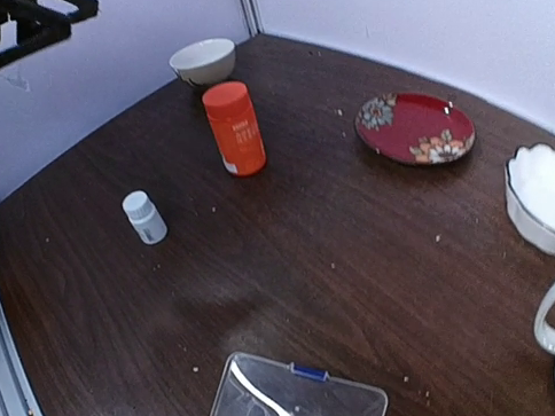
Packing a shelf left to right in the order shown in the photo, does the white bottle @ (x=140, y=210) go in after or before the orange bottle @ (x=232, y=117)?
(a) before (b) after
a
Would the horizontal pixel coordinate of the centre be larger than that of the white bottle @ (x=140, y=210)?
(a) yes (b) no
a
